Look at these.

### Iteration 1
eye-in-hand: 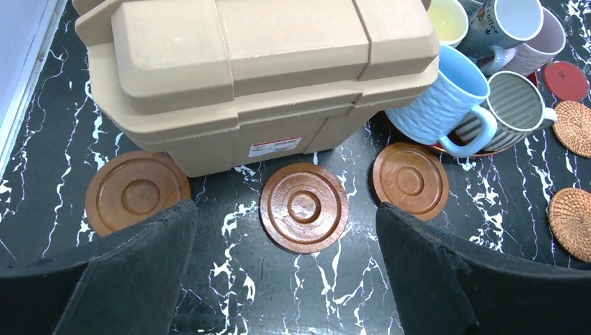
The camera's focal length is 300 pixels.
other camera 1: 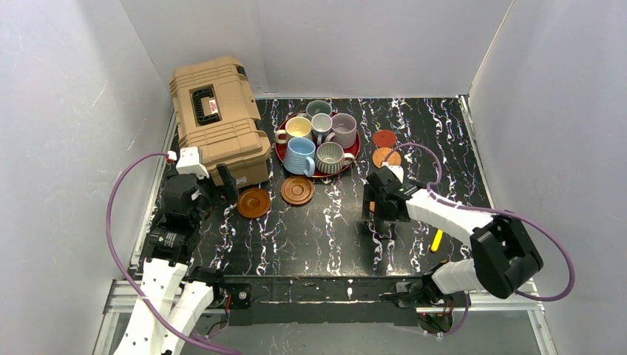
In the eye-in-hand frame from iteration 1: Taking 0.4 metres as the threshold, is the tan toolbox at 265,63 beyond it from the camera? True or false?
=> False

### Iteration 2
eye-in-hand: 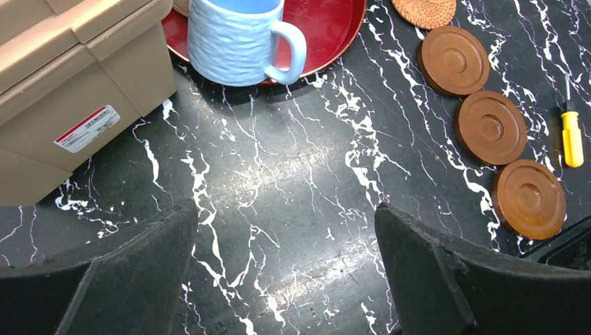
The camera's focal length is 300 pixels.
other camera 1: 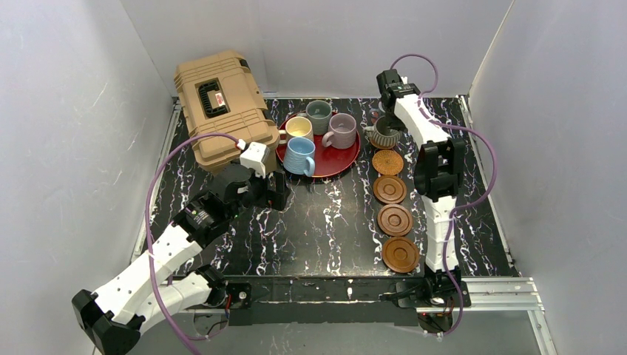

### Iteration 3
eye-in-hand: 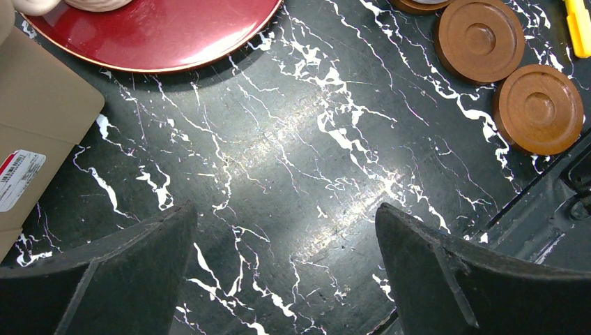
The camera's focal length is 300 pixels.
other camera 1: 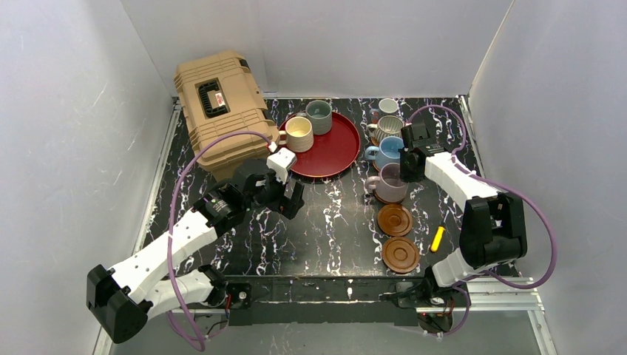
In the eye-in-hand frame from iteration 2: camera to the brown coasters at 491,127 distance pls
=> 0.425 metres
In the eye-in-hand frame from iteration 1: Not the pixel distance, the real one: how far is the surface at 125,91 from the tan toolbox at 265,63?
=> 0.079 metres
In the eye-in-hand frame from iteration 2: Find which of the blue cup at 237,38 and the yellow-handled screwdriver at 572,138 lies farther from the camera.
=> The yellow-handled screwdriver
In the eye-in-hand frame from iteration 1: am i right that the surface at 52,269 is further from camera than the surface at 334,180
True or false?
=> False
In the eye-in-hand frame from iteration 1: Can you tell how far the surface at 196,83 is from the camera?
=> 0.168 metres
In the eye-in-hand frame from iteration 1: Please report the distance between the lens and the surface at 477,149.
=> 0.351 metres
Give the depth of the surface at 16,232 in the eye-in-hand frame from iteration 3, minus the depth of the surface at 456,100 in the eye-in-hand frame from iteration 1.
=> -0.055 metres
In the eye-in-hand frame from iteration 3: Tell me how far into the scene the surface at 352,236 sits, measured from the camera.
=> 0.325 metres
